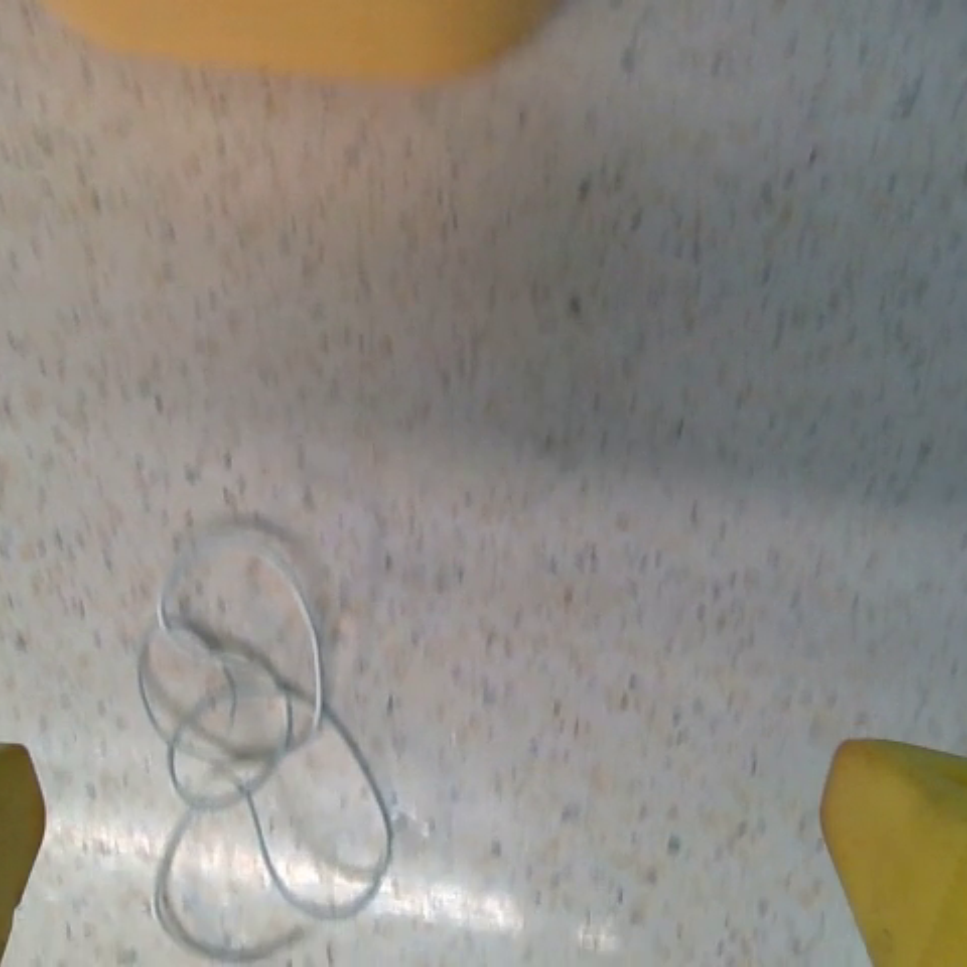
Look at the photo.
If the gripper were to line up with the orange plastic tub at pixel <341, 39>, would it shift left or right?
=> left
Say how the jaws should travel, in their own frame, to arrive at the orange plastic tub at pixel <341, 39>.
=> 0.7 inches left, 3.4 inches up and 5.2 inches forward
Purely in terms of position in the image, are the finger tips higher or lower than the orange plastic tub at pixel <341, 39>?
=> lower
